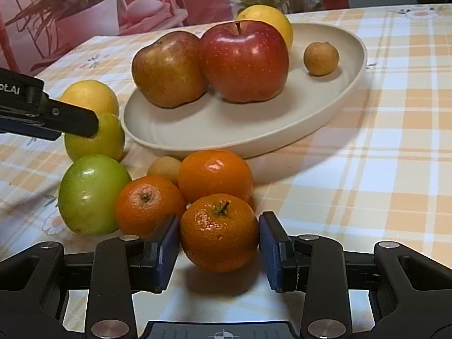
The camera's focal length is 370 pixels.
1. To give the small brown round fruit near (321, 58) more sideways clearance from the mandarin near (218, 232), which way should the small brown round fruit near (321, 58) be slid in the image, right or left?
Right
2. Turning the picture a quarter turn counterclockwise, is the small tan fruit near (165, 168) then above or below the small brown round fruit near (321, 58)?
Below
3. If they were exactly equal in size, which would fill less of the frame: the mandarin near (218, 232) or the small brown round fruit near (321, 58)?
The small brown round fruit
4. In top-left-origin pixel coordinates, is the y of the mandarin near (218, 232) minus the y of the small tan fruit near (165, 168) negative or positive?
Positive
